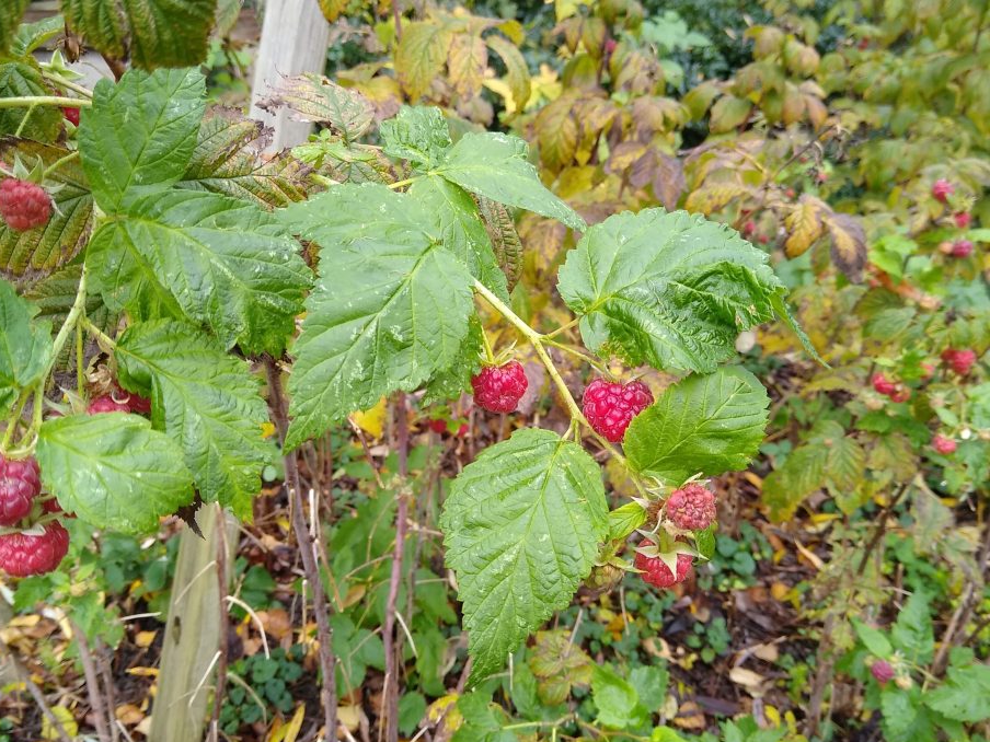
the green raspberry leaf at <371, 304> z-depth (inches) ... 8.8
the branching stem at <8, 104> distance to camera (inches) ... 9.6
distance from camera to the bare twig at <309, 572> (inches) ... 14.4
